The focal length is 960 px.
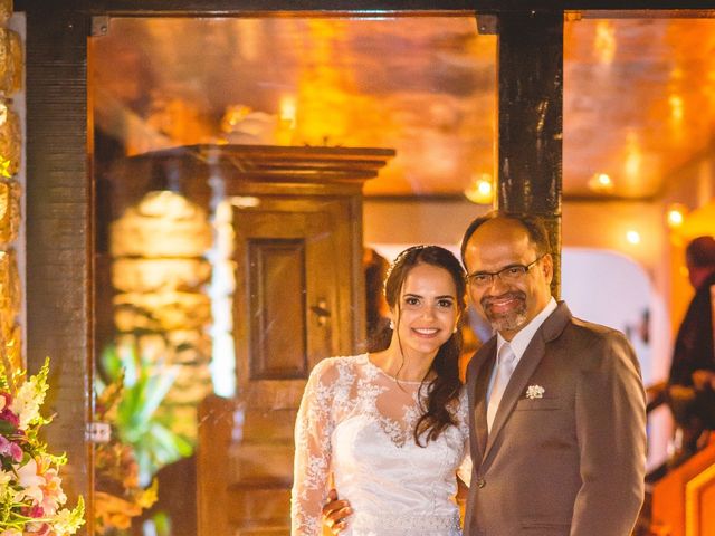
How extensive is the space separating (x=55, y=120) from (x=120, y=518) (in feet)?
4.93

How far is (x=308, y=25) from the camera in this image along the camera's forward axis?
3.38 meters

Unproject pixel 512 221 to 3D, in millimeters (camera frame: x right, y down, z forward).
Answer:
(450, -135, 2783)

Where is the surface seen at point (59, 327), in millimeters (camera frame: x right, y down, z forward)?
(-1023, 205, 3291)

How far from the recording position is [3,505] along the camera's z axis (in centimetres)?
232

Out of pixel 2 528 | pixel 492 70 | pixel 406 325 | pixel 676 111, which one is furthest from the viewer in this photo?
pixel 676 111

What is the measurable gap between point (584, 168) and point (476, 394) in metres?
2.41

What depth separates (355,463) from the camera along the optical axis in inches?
114

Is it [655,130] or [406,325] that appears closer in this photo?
[406,325]

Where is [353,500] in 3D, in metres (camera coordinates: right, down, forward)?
(-0.01, 0.71, 2.92)

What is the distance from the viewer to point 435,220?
3.67 meters

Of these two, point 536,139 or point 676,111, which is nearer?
point 536,139

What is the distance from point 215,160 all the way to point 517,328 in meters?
1.50

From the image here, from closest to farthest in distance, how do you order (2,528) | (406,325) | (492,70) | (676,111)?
(2,528) → (406,325) → (492,70) → (676,111)

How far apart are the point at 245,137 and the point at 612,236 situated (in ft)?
7.12

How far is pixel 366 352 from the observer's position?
3.54 metres

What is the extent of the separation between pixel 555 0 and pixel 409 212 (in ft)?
3.06

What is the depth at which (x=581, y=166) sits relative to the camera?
16.0 feet

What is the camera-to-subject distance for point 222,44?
3521mm

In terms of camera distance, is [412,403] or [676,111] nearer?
[412,403]

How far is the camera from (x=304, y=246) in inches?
143

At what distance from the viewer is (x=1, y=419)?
2355 mm

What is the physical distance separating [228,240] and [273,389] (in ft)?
1.94
